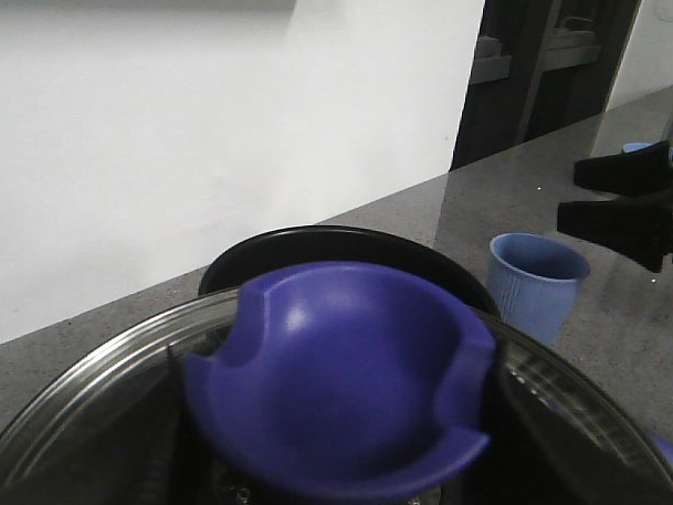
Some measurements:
(1) What's the camera depth reading for pixel (482,133), in millimetres?
Solution: approx. 1509 mm
(2) How far into the scene is pixel (391,343), counting from the camera, in millimetres?
Solution: approx. 123 mm
(3) I'd like to know which is nearer the camera: pixel (81,280) or pixel (484,84).
Solution: pixel (81,280)
